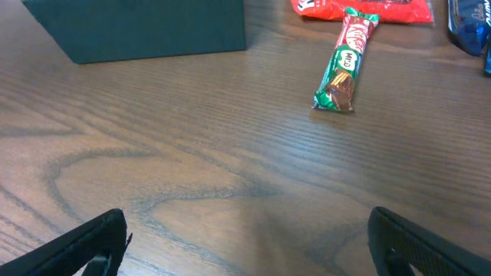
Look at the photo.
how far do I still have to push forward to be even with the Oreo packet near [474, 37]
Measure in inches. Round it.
Roughly 7 inches.
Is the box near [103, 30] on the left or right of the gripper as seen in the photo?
Left.
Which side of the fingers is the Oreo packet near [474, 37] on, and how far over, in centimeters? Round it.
Right by 22 centimeters.
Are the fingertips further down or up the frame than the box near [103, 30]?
Down.
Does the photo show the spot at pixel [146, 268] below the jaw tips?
Yes.
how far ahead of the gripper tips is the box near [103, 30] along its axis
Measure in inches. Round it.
Roughly 8 inches.
